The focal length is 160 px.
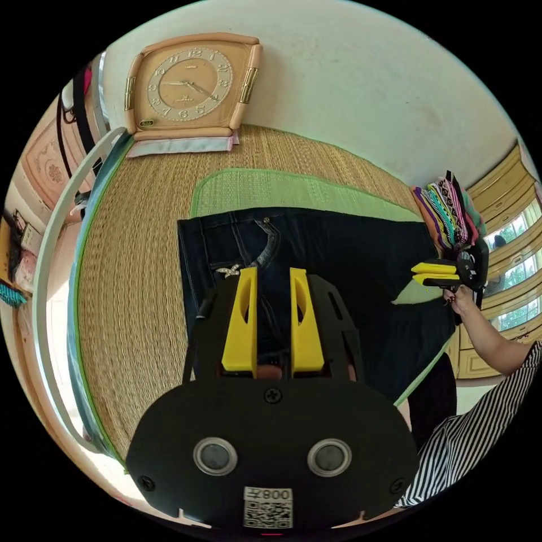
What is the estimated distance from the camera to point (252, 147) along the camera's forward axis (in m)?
0.406

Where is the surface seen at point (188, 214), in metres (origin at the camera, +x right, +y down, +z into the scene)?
(-0.179, -0.131, 0.293)

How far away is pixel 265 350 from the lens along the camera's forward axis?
9.69 inches

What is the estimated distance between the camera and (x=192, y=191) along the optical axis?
0.309m

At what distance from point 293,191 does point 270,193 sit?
7.0cm

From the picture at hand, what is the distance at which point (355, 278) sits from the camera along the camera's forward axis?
0.357m

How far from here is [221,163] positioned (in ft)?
1.166

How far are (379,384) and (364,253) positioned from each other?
0.340 meters

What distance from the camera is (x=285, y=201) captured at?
1.226 ft

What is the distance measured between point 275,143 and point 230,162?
210mm

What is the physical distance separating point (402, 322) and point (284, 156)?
24.52 inches

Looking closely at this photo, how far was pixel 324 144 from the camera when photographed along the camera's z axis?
1.767 feet

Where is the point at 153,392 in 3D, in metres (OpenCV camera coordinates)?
(-0.211, 0.203, 0.182)

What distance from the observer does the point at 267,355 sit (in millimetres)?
241

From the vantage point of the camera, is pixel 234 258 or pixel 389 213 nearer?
pixel 234 258

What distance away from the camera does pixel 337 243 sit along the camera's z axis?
1.201 feet

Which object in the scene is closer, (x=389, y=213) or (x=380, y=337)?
(x=380, y=337)

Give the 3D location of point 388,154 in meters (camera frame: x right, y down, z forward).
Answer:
(0.624, -0.664, 0.571)

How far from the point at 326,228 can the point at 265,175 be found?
0.218 meters

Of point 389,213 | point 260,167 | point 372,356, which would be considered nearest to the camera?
point 372,356

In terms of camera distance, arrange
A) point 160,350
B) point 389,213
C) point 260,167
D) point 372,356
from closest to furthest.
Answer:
point 160,350 < point 372,356 < point 260,167 < point 389,213

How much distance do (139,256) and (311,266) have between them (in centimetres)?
35.3
